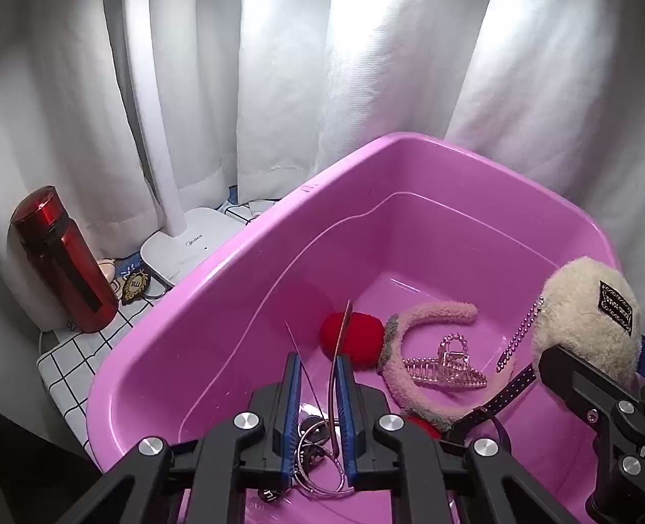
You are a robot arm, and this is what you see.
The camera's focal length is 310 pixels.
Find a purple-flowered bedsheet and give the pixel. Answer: I can't answer that: there isn't a purple-flowered bedsheet in the photo.
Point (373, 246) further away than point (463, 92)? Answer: yes
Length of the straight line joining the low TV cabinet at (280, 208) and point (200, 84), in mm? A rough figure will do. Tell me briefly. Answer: There isn't a low TV cabinet in this view.
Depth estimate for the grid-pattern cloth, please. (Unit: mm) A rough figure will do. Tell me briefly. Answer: Around 278mm.
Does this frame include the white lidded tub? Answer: no
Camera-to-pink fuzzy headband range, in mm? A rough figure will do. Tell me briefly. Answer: It's about 340mm away.
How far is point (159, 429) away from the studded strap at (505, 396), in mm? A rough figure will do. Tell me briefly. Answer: My estimate is 269mm.
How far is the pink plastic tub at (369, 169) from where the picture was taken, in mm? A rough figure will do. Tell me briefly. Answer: Approximately 252mm.
